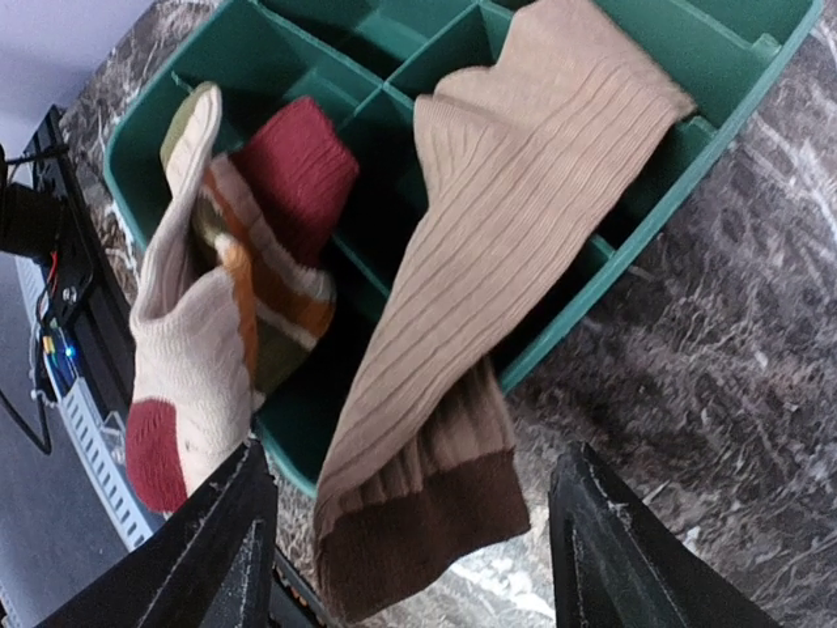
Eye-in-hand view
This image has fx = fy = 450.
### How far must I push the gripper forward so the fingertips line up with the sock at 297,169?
0.102 metres

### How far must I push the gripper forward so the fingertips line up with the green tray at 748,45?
0.115 metres

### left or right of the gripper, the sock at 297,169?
left

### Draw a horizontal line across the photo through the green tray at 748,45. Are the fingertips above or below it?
below

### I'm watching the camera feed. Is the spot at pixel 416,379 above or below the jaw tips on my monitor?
above

